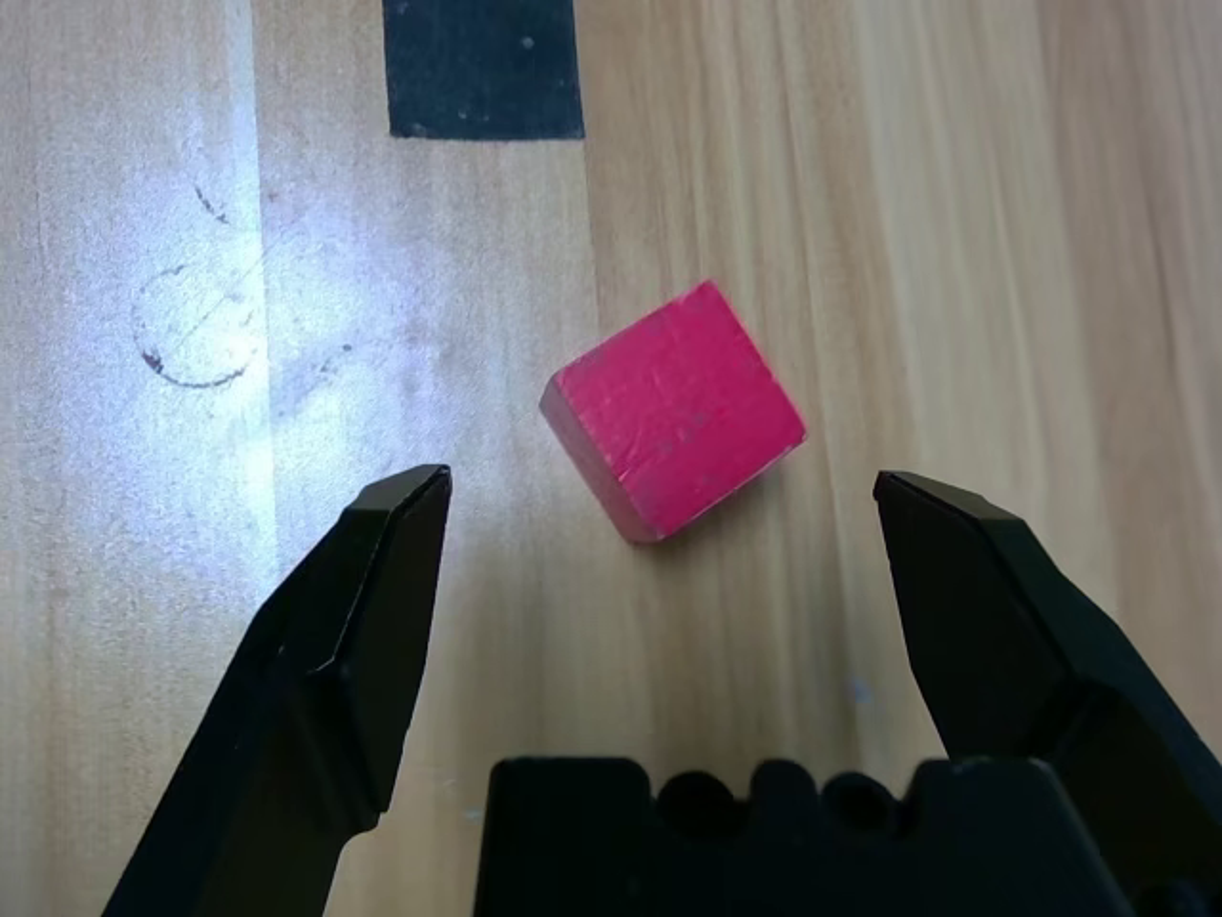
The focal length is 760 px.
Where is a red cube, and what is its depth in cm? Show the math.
Position in the image: (673, 411)
Edges: (618, 333), (726, 498)
Apparent size = √((726 - 618)² + (498 - 333)²) = 197 px
True size ≈ 4.0 cm
Depth = focal length · true size / apparent size = 760 · 4.0 / 197 = 15.4 cm
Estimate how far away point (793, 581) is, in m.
0.186
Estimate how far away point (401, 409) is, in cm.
17.8
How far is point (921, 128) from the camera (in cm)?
20.6
